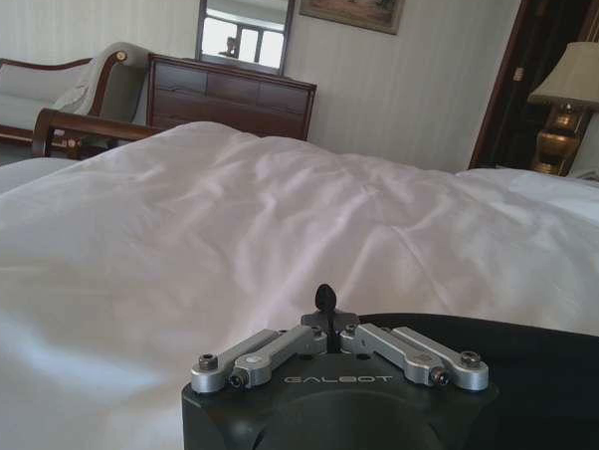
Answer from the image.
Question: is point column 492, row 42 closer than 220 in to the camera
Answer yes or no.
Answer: yes

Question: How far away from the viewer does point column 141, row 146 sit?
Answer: 731 mm

